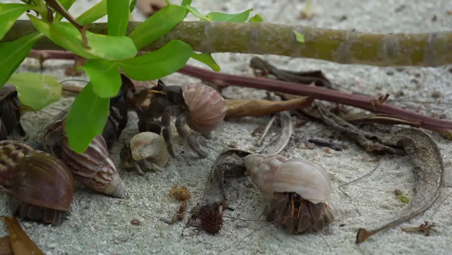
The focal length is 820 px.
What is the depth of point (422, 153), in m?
0.595
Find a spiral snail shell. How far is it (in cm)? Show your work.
Position in the image: (292, 191)
Edge pixels: (252, 153), (330, 223)
Span in pixels = sqrt((330 - 252)^2 + (223 - 153)^2) = 105 px
True span ≈ 6.7 cm
Depth = focal length * true span / span in pixels = 820 * 6.7 / 105 = 52.3 cm
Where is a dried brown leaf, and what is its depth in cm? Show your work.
Position in the image: (422, 178)
Edge pixels: (363, 241), (432, 138)
Span in pixels = sqrt((432 - 363)^2 + (241 - 138)^2) = 124 px
True span ≈ 8.7 cm
Depth = focal length * true span / span in pixels = 820 * 8.7 / 124 = 57.5 cm
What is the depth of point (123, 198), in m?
0.563
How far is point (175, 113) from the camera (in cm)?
60.9
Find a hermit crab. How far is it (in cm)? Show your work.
Position in the image: (184, 110)
Edge pixels: (138, 108), (224, 115)
Span in pixels = sqrt((224 - 138)^2 + (115 - 108)^2) = 86 px
True span ≈ 6.4 cm
Depth = focal length * true span / span in pixels = 820 * 6.4 / 86 = 61.0 cm
